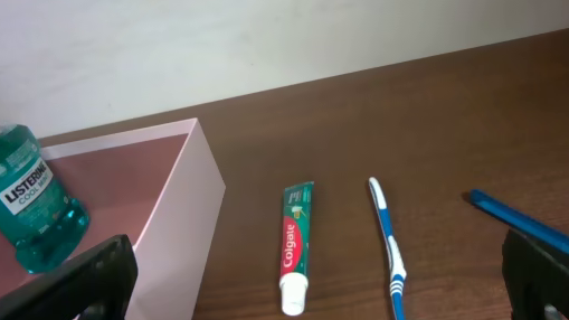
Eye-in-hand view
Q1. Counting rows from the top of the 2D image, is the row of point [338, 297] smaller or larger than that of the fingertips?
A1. The row number is larger for point [338, 297].

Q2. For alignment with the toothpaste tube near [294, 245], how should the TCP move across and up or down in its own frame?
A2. Aligning the claw with the toothpaste tube near [294, 245] in the gripper's own frame takes 12 millimeters left and 141 millimeters down.

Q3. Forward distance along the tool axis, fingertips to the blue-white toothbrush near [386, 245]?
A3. 157 millimeters along the approach axis.

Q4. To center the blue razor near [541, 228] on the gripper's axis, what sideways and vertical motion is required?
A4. Aligning the claw with the blue razor near [541, 228] in the tool frame takes 177 millimeters right and 117 millimeters down.

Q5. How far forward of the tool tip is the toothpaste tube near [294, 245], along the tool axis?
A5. Approximately 152 millimeters.

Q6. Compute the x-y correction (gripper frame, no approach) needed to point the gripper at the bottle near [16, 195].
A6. The sideways and vertical offset from the gripper's axis to the bottle near [16, 195] is 260 millimeters left and 121 millimeters down.

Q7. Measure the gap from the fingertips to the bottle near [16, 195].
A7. 343 millimeters in a straight line.

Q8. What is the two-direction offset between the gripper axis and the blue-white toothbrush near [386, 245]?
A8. It's 63 millimeters right and 146 millimeters down in the gripper's frame.

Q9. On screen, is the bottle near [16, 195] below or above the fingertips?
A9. In the image, the bottle near [16, 195] is above the fingertips.

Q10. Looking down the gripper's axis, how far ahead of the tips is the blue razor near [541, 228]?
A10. It's 145 millimeters.

